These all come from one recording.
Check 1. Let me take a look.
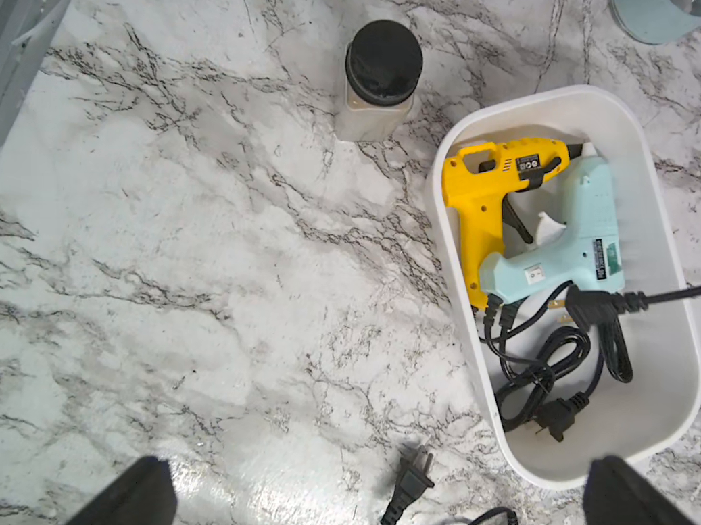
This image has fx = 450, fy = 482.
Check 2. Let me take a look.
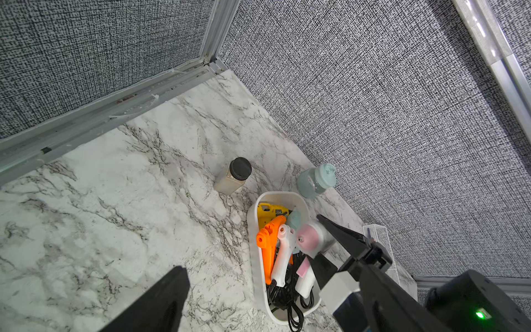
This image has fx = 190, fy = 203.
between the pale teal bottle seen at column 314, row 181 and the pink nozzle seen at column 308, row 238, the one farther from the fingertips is the pale teal bottle.
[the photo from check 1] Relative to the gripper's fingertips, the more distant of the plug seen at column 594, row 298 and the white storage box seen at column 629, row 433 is the white storage box.
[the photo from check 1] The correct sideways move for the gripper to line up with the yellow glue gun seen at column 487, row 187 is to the right.
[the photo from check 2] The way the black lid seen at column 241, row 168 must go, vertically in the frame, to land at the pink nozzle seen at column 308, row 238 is down.
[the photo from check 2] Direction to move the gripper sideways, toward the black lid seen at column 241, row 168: left.
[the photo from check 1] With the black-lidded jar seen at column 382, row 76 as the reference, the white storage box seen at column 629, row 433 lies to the right in the picture.
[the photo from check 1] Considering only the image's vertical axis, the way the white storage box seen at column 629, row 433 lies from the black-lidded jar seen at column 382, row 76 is down.
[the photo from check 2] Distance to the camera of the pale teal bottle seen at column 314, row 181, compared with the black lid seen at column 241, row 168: farther.
